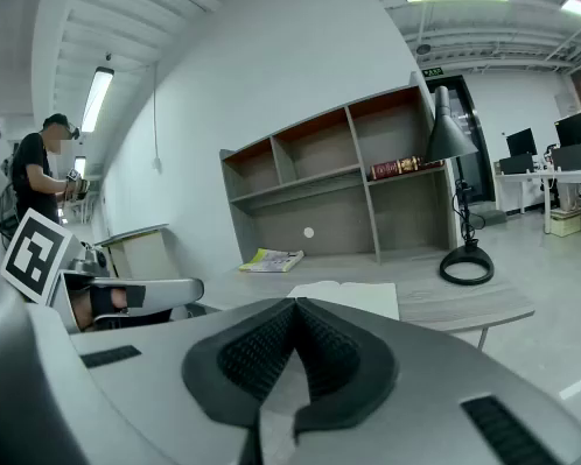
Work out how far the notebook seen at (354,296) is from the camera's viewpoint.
42.6 cm.
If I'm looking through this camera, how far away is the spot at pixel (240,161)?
88.8 cm.
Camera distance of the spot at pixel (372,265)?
57.9 cm.
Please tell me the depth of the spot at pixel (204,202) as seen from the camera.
115.1 cm.
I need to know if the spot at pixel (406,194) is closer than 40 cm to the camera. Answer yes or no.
No.
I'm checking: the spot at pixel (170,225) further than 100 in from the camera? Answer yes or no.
No.
